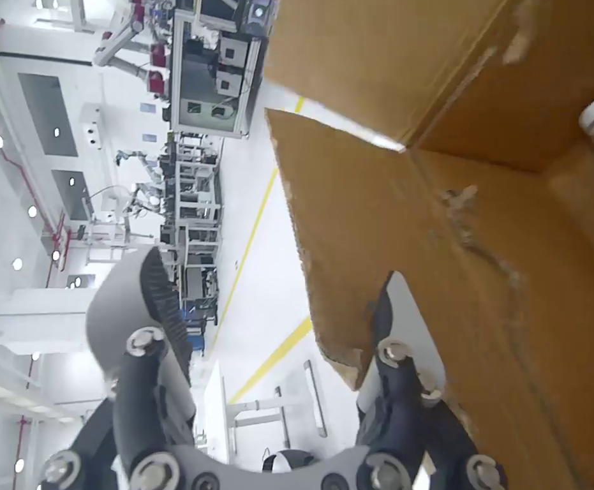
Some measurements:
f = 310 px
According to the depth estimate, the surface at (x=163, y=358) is 0.08 m from the camera.
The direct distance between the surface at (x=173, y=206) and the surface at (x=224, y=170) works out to 1.13 m.
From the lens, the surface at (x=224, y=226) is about 4.98 m away.
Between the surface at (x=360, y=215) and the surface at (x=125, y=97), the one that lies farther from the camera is the surface at (x=125, y=97).
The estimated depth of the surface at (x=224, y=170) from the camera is 5.07 m.
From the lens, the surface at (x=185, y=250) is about 5.36 m away.
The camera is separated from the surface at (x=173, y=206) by 5.30 m.
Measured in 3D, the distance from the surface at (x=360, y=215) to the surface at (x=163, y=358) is 0.13 m.
